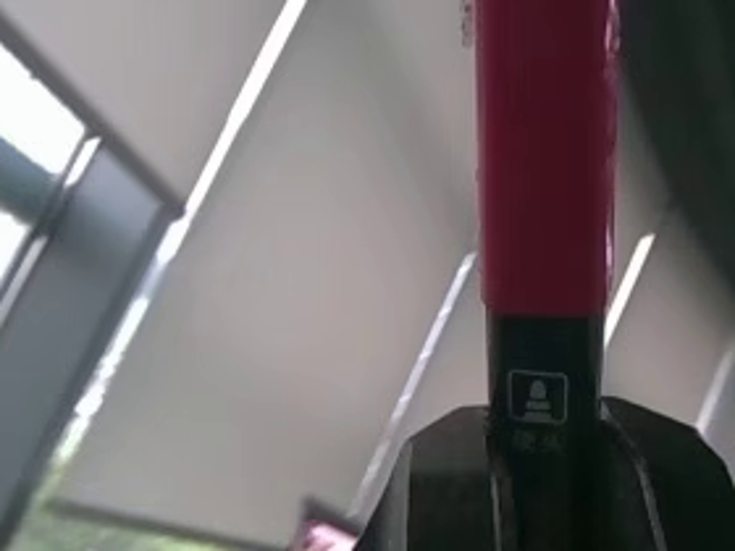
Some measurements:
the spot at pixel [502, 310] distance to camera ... 8.3 centimetres
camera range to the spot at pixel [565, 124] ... 8.1 centimetres
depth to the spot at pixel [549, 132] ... 8.1 centimetres
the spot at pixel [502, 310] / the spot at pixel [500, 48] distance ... 2.0 centimetres
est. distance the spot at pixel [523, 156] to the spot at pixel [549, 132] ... 0.3 centimetres
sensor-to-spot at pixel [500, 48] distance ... 8.0 centimetres
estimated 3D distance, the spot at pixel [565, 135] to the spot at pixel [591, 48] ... 0.7 centimetres
